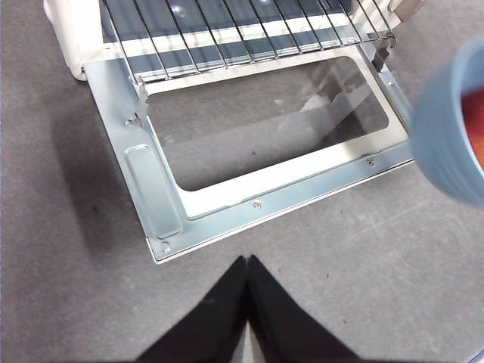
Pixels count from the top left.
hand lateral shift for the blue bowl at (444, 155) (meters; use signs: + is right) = +0.14
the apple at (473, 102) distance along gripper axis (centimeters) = 17
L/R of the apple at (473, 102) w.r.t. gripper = right
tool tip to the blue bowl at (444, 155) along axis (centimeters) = 14
